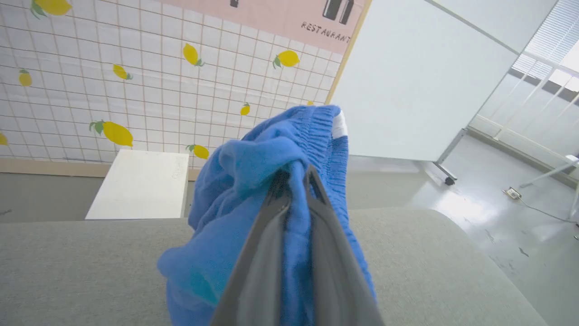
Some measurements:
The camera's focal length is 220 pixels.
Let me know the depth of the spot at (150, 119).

0.699 m

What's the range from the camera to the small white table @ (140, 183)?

0.658 m

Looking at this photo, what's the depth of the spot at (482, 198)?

1.471 m

